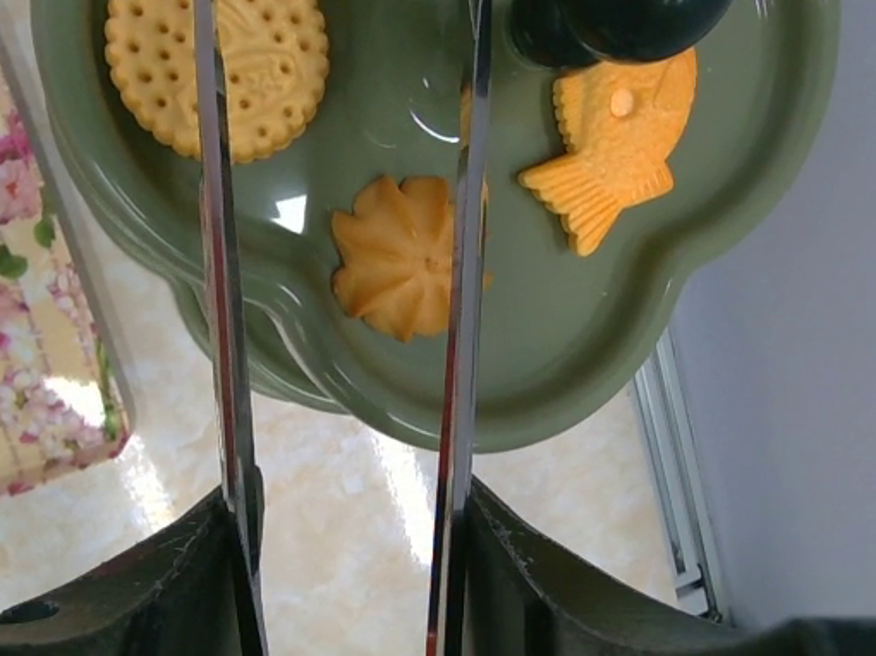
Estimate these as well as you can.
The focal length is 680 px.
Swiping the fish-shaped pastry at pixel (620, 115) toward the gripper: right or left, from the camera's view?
Left.
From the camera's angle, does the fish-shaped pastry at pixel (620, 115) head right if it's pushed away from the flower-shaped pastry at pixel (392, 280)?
Yes.
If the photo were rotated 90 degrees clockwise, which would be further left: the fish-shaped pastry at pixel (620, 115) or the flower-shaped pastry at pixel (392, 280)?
The flower-shaped pastry.
